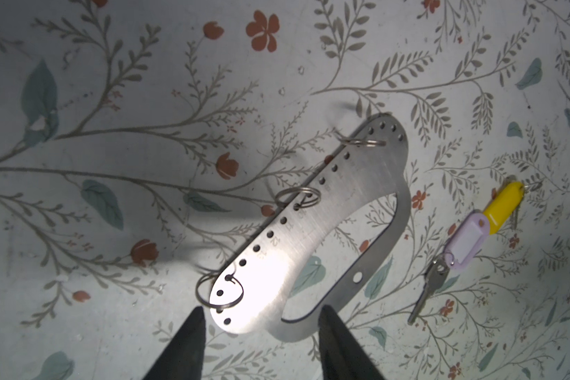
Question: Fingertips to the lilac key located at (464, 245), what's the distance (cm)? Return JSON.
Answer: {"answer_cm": 18.0}

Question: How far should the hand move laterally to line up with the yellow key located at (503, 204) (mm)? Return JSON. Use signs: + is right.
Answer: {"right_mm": 196}

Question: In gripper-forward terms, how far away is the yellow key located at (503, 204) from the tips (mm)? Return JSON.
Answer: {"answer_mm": 99}

